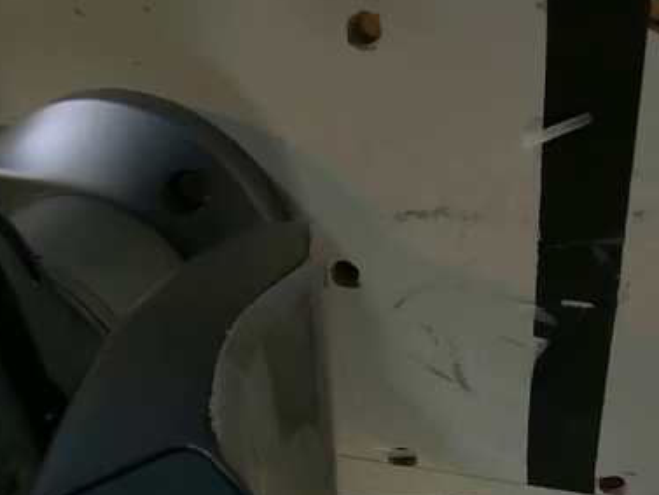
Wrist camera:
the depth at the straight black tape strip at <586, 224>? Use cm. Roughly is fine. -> 17 cm
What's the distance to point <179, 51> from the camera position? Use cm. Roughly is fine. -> 18 cm
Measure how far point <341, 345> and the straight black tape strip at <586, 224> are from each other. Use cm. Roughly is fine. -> 8 cm
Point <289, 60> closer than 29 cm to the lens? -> Yes
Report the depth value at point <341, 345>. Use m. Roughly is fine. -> 0.21 m
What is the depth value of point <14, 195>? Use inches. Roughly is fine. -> 7 in
